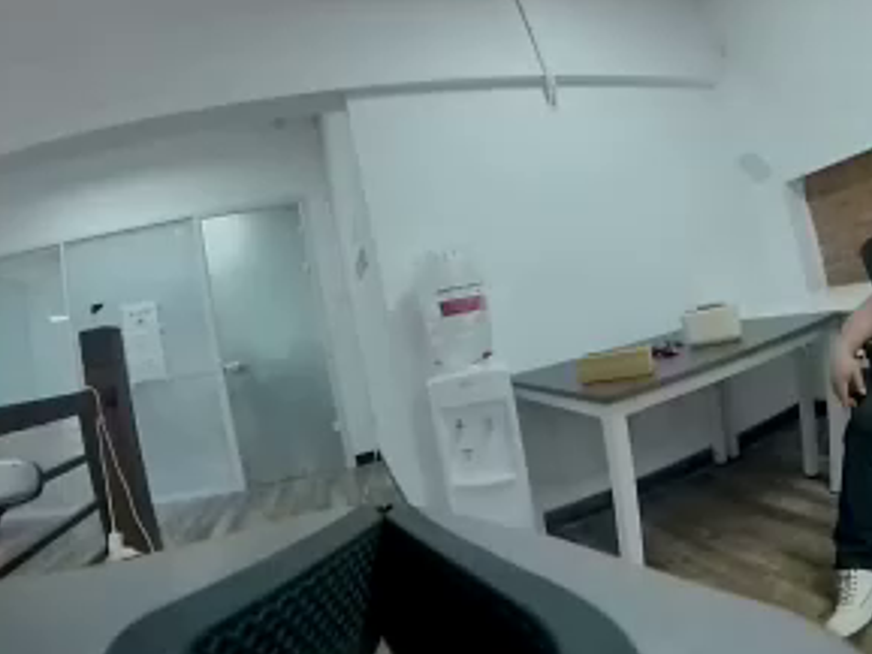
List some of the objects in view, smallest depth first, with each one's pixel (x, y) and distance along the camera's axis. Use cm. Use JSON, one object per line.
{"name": "yellow box", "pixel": [632, 363], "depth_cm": 131.4}
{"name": "white water dispenser", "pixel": [472, 402], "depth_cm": 158.4}

